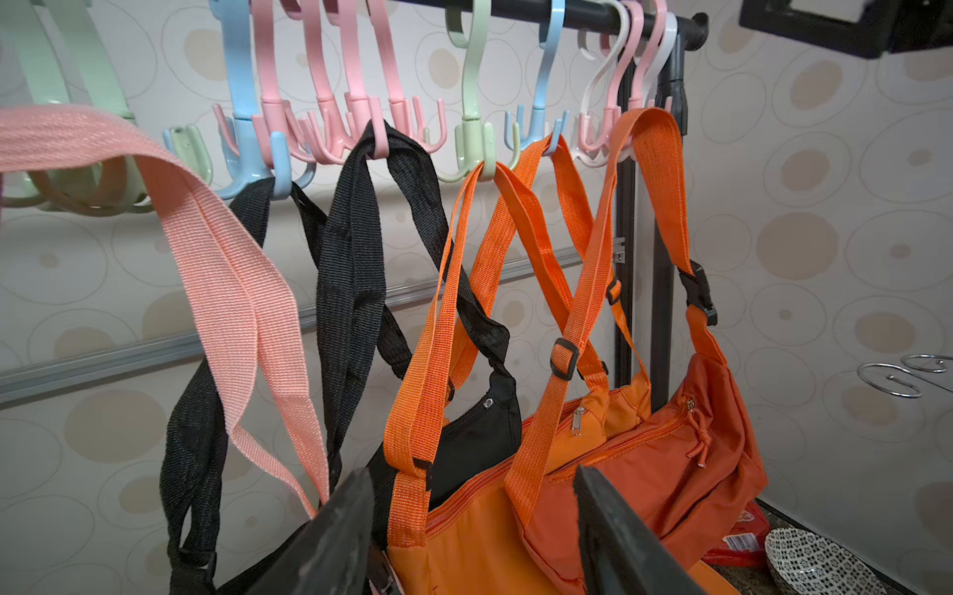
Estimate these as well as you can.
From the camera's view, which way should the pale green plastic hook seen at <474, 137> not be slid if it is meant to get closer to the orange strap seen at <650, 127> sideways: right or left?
left

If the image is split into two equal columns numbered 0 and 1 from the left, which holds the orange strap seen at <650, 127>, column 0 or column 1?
column 1

